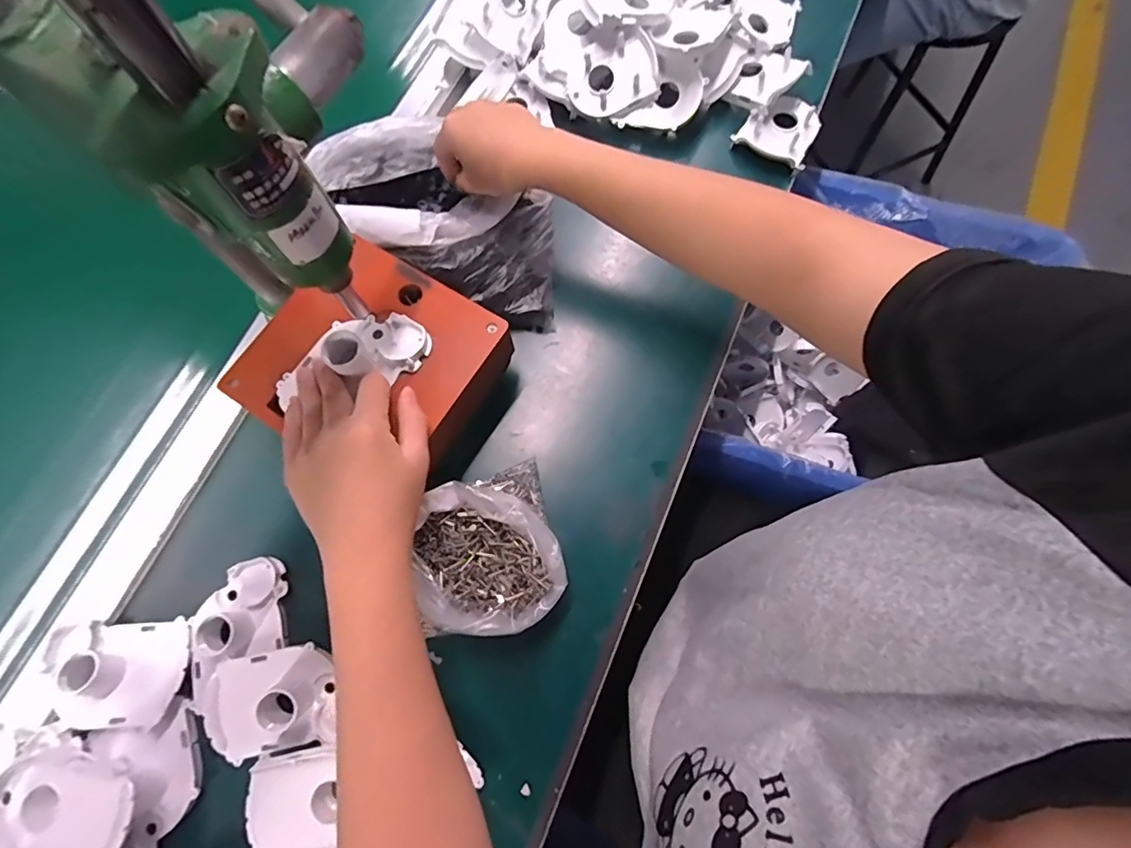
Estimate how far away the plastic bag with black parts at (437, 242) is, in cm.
43.1
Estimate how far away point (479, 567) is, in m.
0.35
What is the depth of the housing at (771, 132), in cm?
49.2
